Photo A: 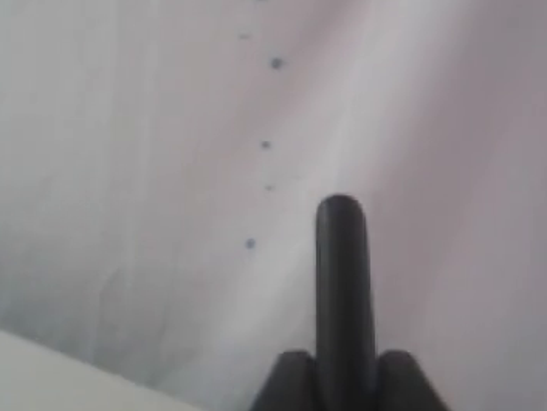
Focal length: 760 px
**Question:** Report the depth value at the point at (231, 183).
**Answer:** approximately 769 millimetres

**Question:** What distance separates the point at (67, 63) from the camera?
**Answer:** approximately 807 millimetres

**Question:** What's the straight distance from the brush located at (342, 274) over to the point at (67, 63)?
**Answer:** approximately 739 millimetres

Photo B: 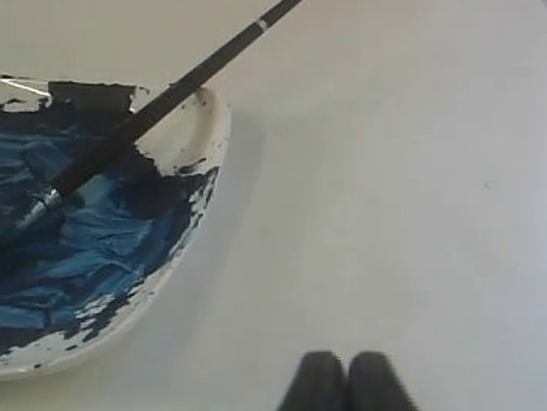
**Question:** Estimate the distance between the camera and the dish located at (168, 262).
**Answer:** approximately 360 millimetres

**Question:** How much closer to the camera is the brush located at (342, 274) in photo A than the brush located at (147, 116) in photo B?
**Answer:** 329 millimetres

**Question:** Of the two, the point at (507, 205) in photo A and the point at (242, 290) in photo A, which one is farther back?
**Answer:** the point at (242, 290) in photo A

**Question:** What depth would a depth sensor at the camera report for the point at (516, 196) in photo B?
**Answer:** approximately 415 millimetres

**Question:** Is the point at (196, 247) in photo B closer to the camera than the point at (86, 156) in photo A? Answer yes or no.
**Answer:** yes

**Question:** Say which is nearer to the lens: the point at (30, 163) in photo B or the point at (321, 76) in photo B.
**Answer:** the point at (30, 163) in photo B

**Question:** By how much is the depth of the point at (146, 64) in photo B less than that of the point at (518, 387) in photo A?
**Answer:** 148 millimetres

